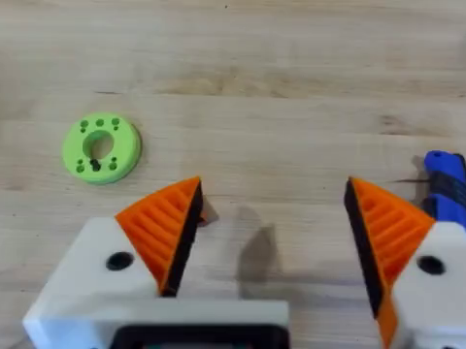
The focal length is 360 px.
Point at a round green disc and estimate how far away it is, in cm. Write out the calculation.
Position in the image: (100, 171)
Opposite edges: (70, 132), (135, 164)
Span in the image = sqrt((135 - 70)^2 + (164 - 132)^2) = 72 px
Actual span ≈ 9.0 cm
Distance from the camera = focal length * actual span / span in the image = 360 * 9.0 / 72 = 45.0 cm
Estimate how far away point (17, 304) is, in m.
0.39
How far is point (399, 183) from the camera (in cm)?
42.2
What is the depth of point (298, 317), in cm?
38.1
